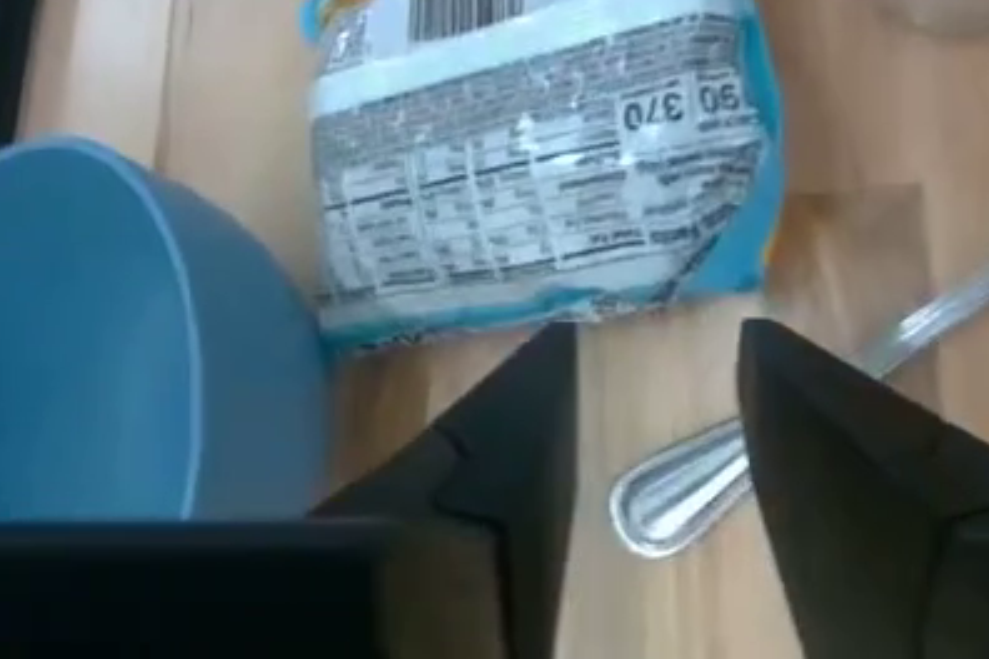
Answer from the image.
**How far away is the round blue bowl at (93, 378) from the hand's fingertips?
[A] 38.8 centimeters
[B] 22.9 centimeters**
B

